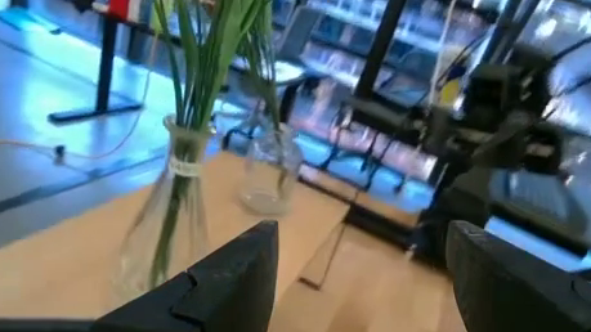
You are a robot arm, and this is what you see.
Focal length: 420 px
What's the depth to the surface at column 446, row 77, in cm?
Close to 140.9cm.

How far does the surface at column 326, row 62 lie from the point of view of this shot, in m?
I'd say 3.295m.

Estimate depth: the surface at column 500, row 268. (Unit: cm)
7.4cm or so.

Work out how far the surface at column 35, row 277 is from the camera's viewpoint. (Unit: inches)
Approximately 12.3in.

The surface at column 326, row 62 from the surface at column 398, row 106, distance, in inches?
They're about 88.2in apart.

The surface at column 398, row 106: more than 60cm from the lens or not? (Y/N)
Y

